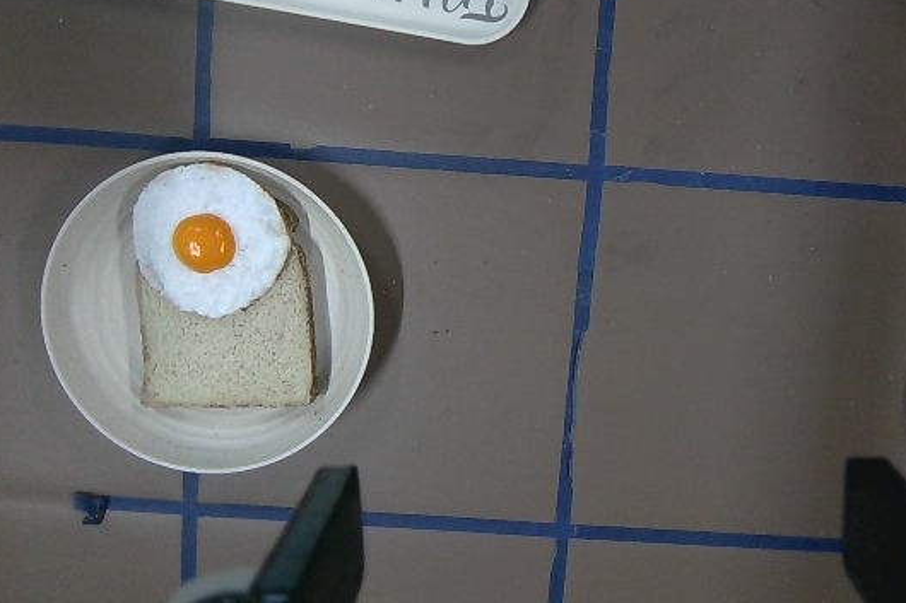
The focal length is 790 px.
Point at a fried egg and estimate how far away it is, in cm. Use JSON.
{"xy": [211, 234], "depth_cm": 46.7}
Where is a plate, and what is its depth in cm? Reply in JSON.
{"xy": [88, 286], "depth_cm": 48.9}
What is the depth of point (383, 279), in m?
0.51
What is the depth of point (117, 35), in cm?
48.3
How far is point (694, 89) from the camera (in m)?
0.49
